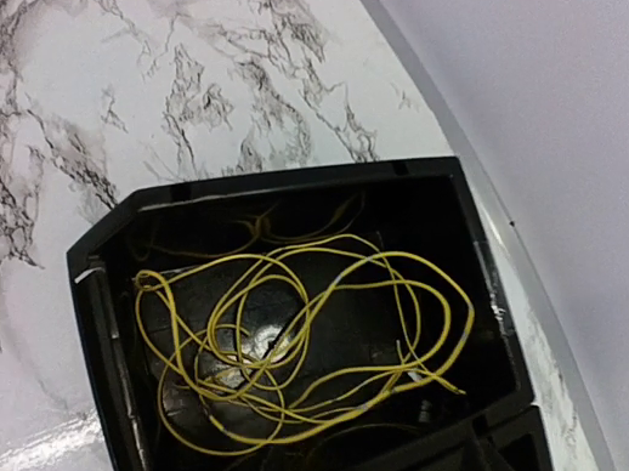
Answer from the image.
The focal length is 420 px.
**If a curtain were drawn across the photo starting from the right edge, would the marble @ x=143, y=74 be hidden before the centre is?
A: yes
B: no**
B

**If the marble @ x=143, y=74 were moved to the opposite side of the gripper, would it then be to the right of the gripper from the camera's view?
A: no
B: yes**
B

